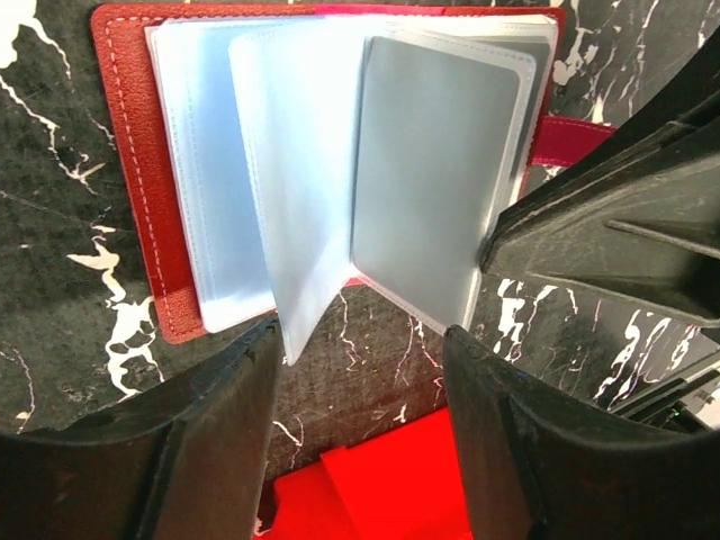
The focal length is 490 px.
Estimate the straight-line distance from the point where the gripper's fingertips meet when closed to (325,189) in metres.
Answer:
0.047

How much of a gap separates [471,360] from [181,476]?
0.065 meters

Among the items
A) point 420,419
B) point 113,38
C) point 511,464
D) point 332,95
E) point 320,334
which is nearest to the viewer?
point 511,464

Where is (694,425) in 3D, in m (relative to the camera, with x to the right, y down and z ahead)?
(0.359, 0.167, 0.507)

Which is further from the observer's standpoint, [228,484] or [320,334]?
[320,334]

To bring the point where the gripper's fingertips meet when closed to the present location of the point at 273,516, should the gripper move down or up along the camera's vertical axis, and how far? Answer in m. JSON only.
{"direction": "down", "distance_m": 0.102}

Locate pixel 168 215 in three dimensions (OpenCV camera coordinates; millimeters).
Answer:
(-57, -16, 146)

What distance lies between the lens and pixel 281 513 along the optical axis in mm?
236

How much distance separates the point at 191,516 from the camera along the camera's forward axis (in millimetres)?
77

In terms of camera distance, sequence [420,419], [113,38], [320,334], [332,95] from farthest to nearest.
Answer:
[420,419], [320,334], [332,95], [113,38]

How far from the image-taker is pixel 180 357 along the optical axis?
184 mm

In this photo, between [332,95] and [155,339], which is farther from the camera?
[155,339]

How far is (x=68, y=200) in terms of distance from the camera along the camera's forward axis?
0.450 ft

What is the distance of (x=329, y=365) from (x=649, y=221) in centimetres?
14.4

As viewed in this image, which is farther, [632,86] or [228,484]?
[632,86]

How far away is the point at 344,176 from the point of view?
162 mm

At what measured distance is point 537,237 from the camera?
5.35 inches

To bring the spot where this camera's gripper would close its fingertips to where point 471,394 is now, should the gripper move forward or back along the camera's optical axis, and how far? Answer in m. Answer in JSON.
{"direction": "back", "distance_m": 0.041}

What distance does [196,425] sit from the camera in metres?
0.078

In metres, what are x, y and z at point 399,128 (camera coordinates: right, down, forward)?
(0.012, -0.042, 0.145)

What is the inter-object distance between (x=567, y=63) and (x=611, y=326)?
22.4 centimetres

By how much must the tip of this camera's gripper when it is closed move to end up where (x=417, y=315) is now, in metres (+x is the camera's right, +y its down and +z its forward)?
(0.021, -0.003, 0.024)

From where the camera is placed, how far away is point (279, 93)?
0.128 metres

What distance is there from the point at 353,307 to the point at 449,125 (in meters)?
0.102

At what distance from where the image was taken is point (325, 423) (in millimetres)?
248

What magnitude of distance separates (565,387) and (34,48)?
0.375 m

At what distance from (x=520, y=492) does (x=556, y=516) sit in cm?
1.4
